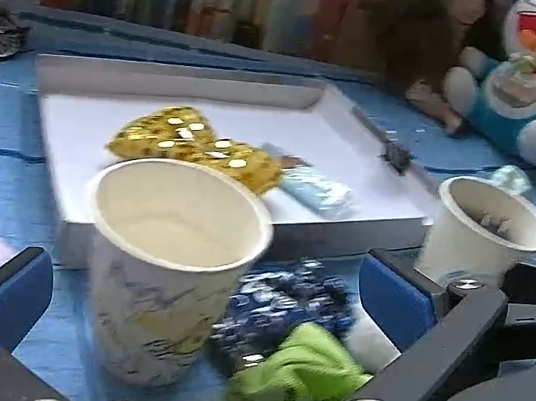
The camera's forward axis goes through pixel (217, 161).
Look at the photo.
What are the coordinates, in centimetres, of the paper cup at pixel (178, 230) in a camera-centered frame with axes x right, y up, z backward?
(-1.6, -5.2, -26.1)

